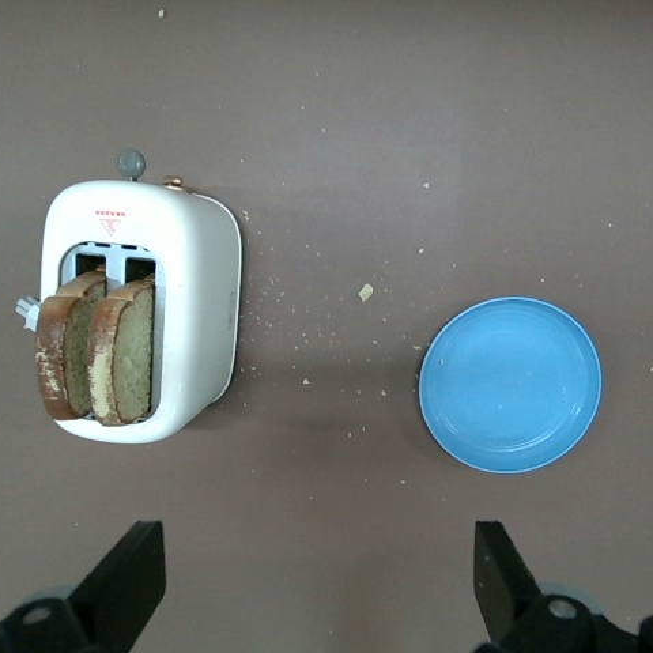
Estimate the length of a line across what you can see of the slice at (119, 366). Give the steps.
Actual size ~ 10.4 cm
Edges: (118, 425), (122, 286)
Size in the image = sqrt((122 - 118)**2 + (425 - 286)**2) = 139 px
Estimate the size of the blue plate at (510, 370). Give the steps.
Actual size ~ 19.7 cm
Edges: (419, 384), (600, 384)
Size in the image = 600 - 419 = 181 px
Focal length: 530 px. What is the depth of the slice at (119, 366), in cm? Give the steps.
Distance from the camera = focal length * actual size / size in the image = 530 * 10.4 / 139 = 39.7 cm
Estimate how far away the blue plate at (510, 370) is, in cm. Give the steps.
Distance from the camera = focal length * actual size / size in the image = 530 * 19.7 / 181 = 57.7 cm
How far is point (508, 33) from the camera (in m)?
0.540
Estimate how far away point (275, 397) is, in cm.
60.5
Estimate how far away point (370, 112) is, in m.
0.555
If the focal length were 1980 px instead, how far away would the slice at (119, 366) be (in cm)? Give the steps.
Distance from the camera = focal length * actual size / size in the image = 1980 * 10.4 / 139 = 148.1 cm
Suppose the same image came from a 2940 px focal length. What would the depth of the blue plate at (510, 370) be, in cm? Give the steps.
Distance from the camera = focal length * actual size / size in the image = 2940 * 19.7 / 181 = 320.0 cm
